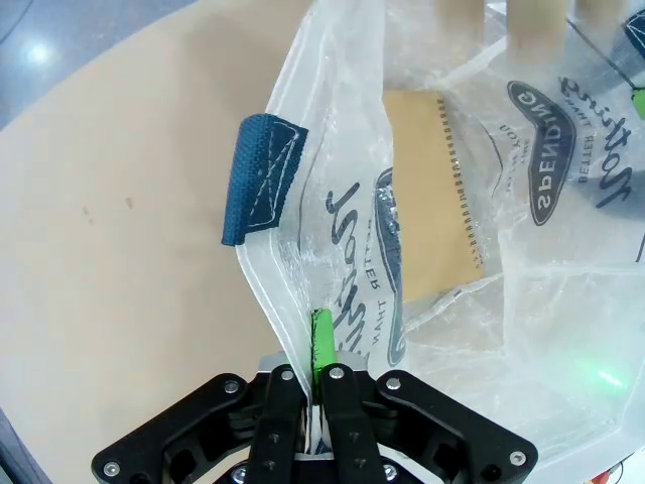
> Depth order question: does the navy strap handle at pixel <260, 179> come after the point at <70, 13> going away from the camera? Yes or no?
no
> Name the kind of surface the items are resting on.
A beige tabletop with a curved edge.
> Check whether the distance from the camera to the point at <243, 99> exceeds 20 centimetres. Yes or no?
yes
> What depth would a depth sensor at the camera report for the point at <226, 95>? Answer in a sentence.
The camera is 35.3 centimetres from the point at <226, 95>.
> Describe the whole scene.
A black gripper with green-tipped fingers holds the edge of a translucent white bag with dark printed lettering and navy strap pieces. A tan spiral-bound notebook is visible in the bag's opening. The bag lies on a beige table, with a bluish-grey floor showing past the table's edge.
